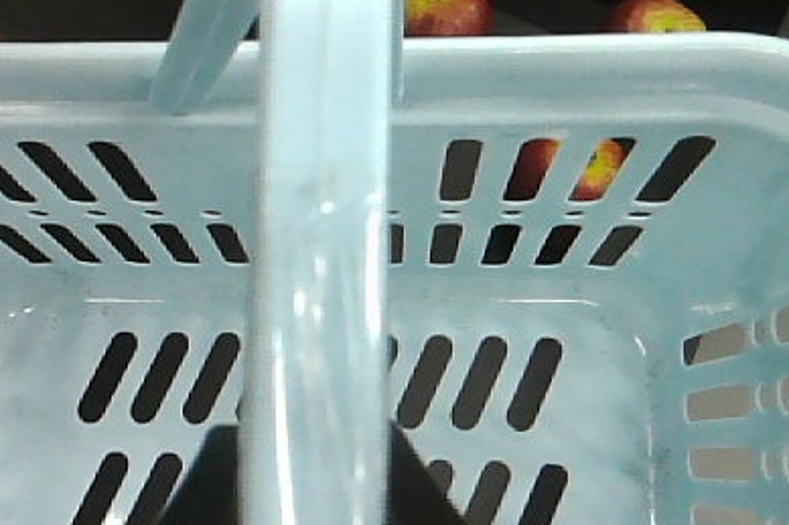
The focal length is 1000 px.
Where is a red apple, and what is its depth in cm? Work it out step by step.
Pixel: (643, 13)
Edges: (613, 12), (692, 12)
Size in the image = 692 - 613 = 79 px
Physical size ~ 5.0 cm
Distance = focal length * physical size / size in the image = 1000 * 5.0 / 79 = 63.3 cm
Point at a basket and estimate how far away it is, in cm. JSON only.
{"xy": [684, 384], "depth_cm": 29.7}
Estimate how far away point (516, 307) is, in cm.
32.7
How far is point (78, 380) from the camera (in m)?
0.333
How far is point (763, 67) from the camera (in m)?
0.201
